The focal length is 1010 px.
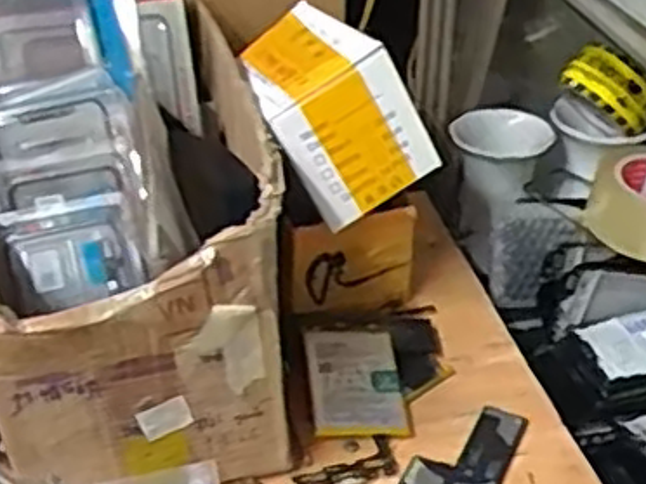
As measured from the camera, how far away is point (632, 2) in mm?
640

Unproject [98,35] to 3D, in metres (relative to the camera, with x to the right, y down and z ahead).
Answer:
(-0.165, -0.151, 0.754)

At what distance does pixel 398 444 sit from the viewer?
0.67 m

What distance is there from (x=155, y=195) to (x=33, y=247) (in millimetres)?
83

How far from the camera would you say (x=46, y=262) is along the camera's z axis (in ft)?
2.08

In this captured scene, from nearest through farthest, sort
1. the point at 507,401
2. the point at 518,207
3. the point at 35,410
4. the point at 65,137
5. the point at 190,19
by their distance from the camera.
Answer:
the point at 35,410, the point at 65,137, the point at 507,401, the point at 190,19, the point at 518,207

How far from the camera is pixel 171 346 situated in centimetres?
55.3

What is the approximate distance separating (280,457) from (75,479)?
0.12 meters

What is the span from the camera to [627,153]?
0.90 metres

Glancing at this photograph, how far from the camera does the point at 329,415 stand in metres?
0.67

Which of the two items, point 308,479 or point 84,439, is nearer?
point 84,439

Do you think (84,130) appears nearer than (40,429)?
No

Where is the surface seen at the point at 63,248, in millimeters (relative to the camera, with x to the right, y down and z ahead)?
(-162, 5, 632)

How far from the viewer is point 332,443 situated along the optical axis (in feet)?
2.18

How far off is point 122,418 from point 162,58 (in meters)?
0.33

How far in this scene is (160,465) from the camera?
1.970 feet

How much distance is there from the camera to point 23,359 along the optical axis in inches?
20.98

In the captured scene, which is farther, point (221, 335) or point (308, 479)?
point (308, 479)

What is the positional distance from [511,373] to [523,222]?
0.20 meters

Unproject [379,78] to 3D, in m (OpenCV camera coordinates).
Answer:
(0.038, -0.109, 0.679)

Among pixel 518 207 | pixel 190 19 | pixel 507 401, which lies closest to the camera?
pixel 507 401

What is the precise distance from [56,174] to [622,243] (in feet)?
1.62

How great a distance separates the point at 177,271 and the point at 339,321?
0.23 m
